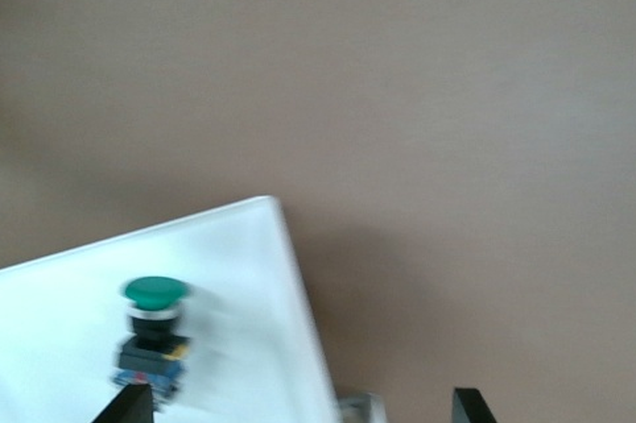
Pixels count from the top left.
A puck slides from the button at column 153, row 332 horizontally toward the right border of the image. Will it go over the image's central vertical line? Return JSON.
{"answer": "yes"}

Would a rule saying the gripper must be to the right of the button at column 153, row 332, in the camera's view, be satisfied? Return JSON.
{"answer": "yes"}

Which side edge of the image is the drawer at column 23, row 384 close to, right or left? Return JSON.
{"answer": "left"}

